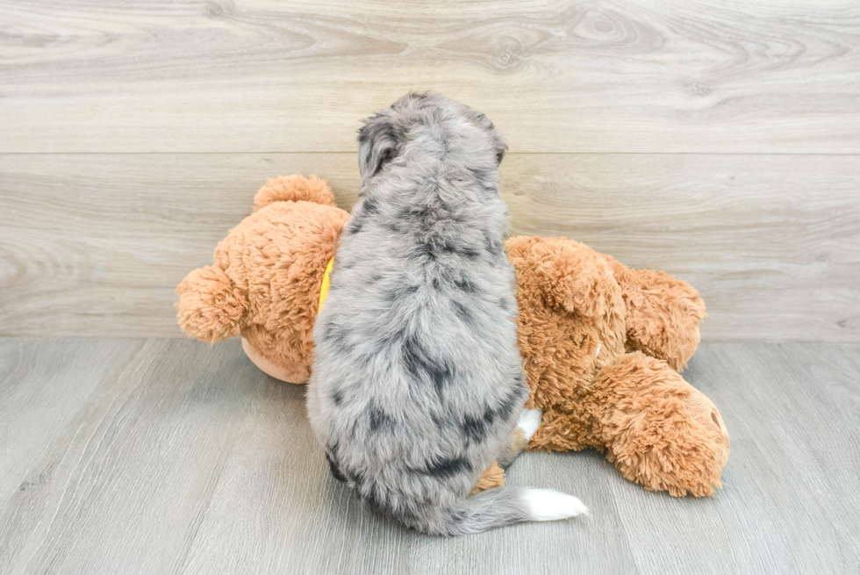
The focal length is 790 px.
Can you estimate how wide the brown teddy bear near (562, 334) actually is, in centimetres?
19.7 centimetres

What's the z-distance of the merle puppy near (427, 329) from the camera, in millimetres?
507 millimetres

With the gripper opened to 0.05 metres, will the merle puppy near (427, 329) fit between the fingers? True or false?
False

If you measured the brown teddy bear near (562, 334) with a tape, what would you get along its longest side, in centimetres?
40.5 centimetres

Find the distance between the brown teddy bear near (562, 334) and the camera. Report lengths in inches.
23.7 inches

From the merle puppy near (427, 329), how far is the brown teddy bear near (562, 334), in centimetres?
14.0 centimetres

